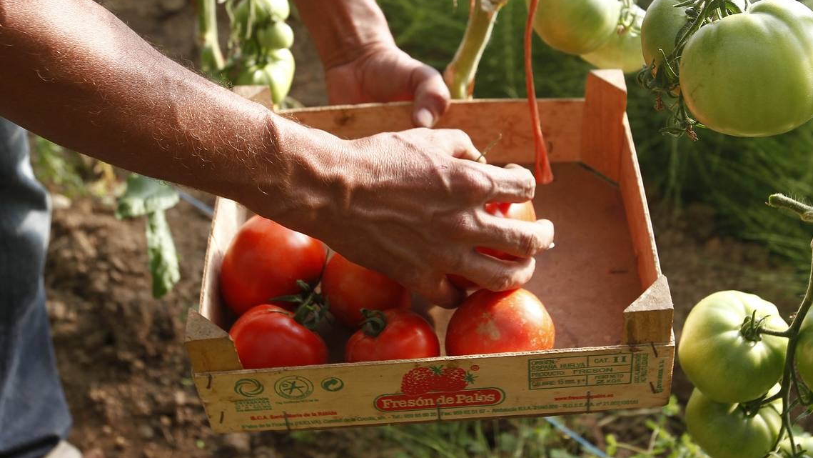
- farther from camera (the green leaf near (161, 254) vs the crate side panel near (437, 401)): the green leaf
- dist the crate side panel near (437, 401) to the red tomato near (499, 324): 7 cm
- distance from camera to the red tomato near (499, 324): 94 cm
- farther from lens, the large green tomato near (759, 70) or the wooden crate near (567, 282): the wooden crate
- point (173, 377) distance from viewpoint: 154 cm
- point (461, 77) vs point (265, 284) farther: point (461, 77)
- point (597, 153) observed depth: 115 cm
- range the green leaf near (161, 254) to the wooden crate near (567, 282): 42 cm
